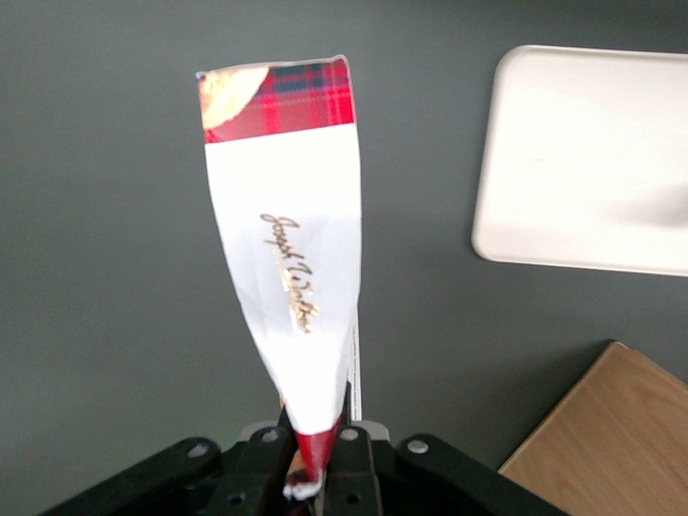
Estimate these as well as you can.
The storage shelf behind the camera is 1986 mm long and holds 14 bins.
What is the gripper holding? A white and red package
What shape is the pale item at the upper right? It is a rectangle with rounded corners.
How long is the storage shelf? 1986 mm
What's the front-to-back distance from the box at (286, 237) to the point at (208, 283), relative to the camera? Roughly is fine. 48 centimetres.
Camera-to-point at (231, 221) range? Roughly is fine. 12 centimetres.
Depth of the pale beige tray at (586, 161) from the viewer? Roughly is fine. 53 centimetres.
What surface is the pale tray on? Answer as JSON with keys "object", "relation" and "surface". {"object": "pale tray", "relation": "on", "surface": "grey surface"}
